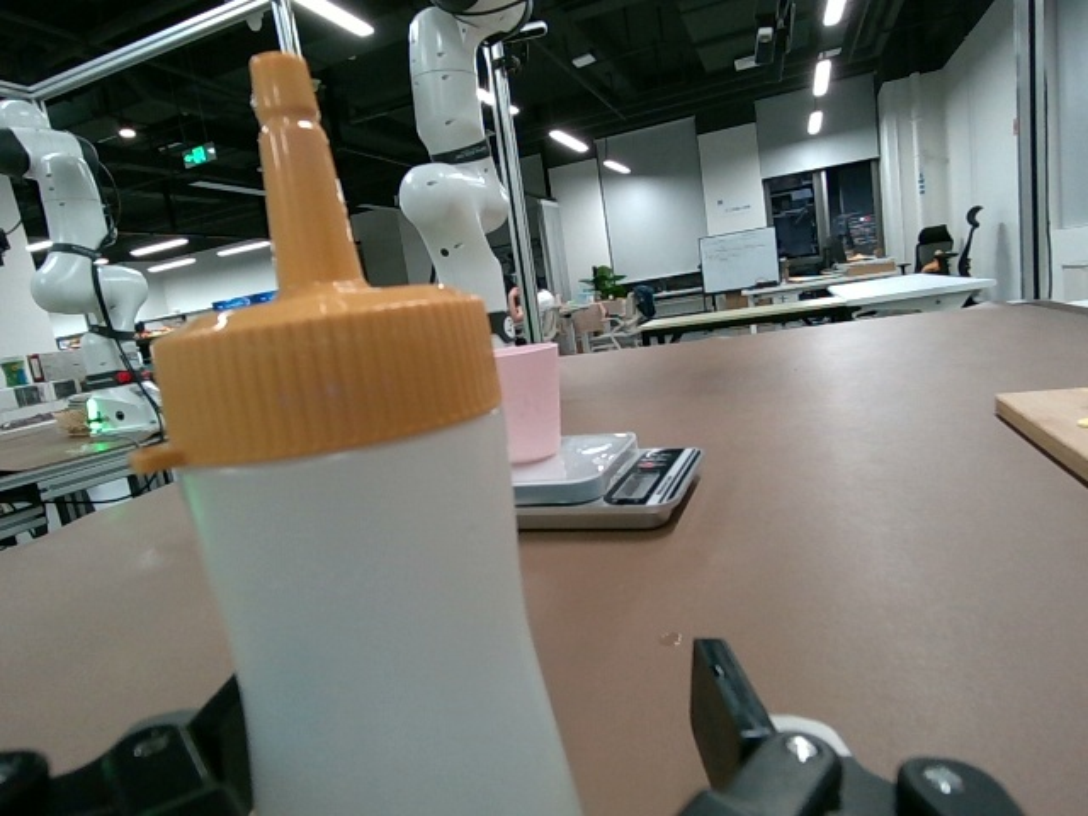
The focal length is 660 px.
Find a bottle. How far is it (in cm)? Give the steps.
Pixel: (364, 561)
Edge pixels: (177, 480), (501, 419)
Size in the image = sqrt((501 - 177)^2 + (480 - 419)^2) = 330 px
Real size: about 5.0 cm
Depth = focal length * real size / size in the image = 660 * 5.0 / 330 = 10.0 cm
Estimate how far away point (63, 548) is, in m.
0.593
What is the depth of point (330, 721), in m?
0.101
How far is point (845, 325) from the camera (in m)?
1.528
